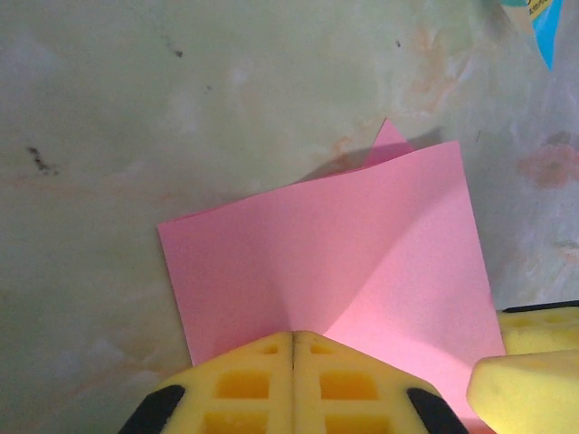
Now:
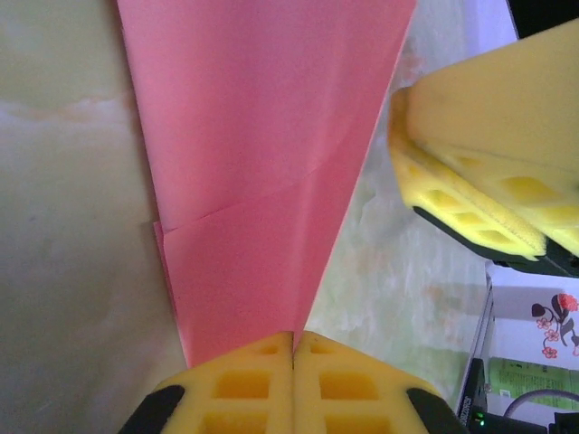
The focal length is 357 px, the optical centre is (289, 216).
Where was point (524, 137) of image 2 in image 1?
out of view
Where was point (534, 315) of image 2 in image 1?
out of view
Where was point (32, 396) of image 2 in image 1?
out of view
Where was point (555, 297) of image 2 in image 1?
out of view
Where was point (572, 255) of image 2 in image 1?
out of view
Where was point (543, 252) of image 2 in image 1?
out of view
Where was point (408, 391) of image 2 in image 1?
on the gripper
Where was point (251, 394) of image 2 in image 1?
on the gripper
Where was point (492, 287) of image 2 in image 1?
out of view
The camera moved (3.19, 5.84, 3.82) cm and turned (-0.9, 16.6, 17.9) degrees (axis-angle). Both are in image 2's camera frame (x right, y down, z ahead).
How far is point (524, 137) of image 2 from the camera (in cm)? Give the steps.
In image 1: out of view, so can't triangulate
Depth by eye ≈ 6.8 cm
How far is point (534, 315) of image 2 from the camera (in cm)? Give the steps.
In image 1: out of view, so can't triangulate
Depth by eye ≈ 57.7 cm
